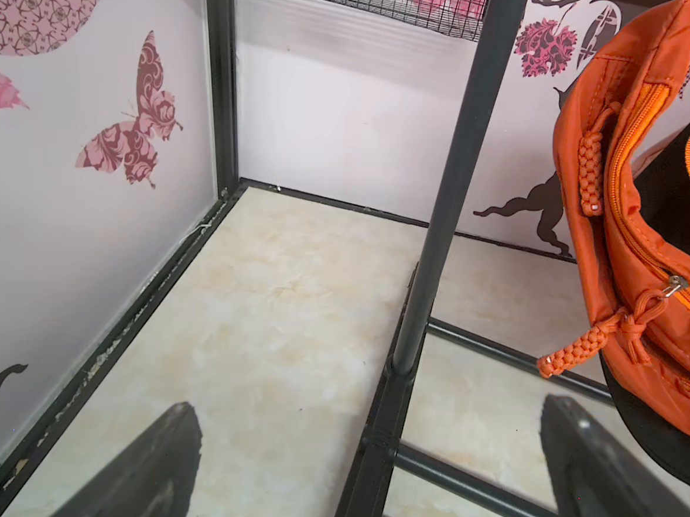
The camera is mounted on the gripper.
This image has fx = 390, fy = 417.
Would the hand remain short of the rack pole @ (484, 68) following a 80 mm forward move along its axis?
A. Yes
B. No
A
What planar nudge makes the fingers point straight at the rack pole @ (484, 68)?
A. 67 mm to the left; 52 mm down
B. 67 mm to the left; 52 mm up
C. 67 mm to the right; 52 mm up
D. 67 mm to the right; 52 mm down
C
